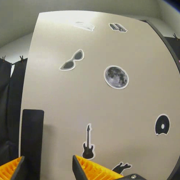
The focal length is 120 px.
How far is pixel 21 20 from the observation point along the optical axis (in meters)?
1.631

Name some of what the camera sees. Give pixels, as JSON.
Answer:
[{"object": "guitar", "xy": [88, 147]}, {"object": "disc", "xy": [162, 125]}, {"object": "moon", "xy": [116, 77]}, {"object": "door", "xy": [106, 115]}]

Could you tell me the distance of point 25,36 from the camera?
205.0cm

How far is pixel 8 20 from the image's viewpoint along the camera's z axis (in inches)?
57.44

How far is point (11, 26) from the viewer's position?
166.3 centimetres

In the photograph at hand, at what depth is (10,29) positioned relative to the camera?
68.22 inches

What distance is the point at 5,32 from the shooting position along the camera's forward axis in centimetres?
173.9

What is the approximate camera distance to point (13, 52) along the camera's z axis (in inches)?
77.42

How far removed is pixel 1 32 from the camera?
1.671 meters
